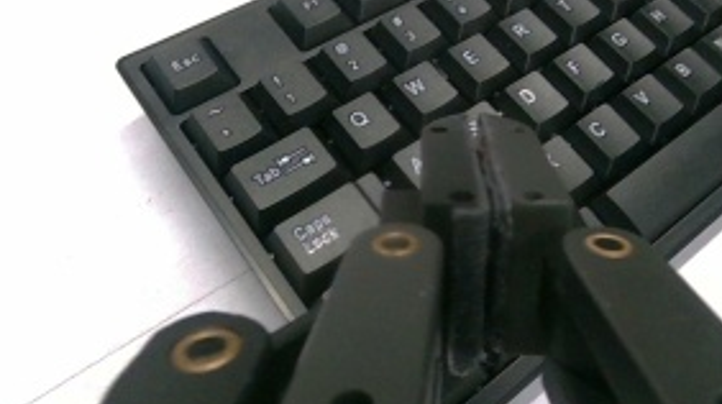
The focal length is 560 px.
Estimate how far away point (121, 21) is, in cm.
17.1
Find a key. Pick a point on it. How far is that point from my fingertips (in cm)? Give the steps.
Where the fingertips would meet: at (457, 190), depth ≈ 10.8 cm
Key: at (311, 239), depth ≈ 12.5 cm
Ahead = object depth - fingertip depth = 12.5 - 10.8 = 1.7 cm
Right of the fingertips ≈ -3.2 cm
Down from the fingertips ≈ 1.0 cm
Distance = √(ahead² + right² + down²) = √(1.7² + (-3.2)² + 1.0²) = 3.8 cm
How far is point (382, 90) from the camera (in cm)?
14.9
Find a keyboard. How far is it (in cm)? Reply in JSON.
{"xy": [674, 31], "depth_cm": 16.7}
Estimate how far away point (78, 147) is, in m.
0.150
